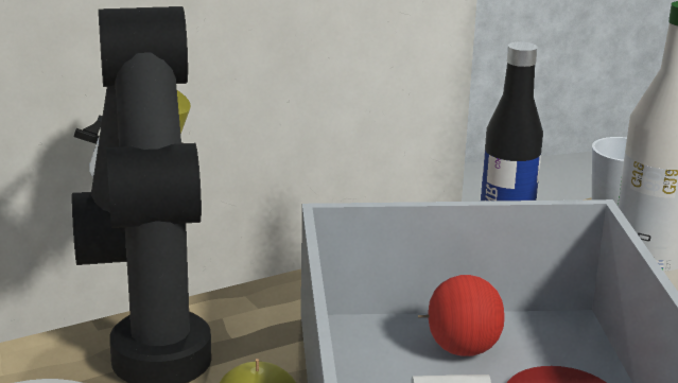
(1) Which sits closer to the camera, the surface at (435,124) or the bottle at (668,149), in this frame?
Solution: the bottle at (668,149)
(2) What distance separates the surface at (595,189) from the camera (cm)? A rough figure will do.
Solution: 128 cm
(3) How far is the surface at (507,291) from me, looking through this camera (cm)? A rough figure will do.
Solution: 113 cm
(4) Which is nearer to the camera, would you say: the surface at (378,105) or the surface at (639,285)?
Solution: the surface at (639,285)
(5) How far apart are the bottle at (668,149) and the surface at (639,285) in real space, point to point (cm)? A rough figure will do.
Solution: 16 cm
